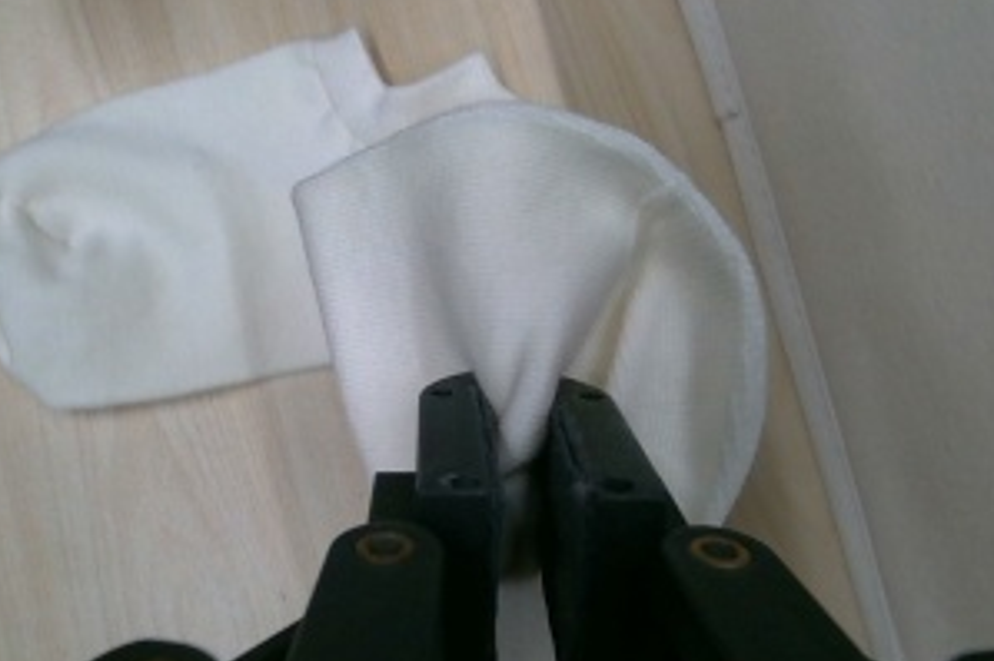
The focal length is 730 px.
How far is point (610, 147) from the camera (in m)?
0.114
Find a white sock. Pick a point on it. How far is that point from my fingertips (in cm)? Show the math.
Where the fingertips would meet: pixel (495, 420), depth ≈ 11.2 cm
White sock: pixel (141, 293), depth ≈ 18.9 cm
Ahead = object depth − fingertip depth = 18.9 − 11.2 = 7.7 cm
Right of the fingertips ≈ -8.7 cm
Down from the fingertips ≈ -2.9 cm
Total distance = √(ahead² + right² + down²) = √(7.7² + (-8.7)² + (-2.9)²) = 12.0 cm
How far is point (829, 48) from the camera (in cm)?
14.8
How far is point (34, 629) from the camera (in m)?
0.184
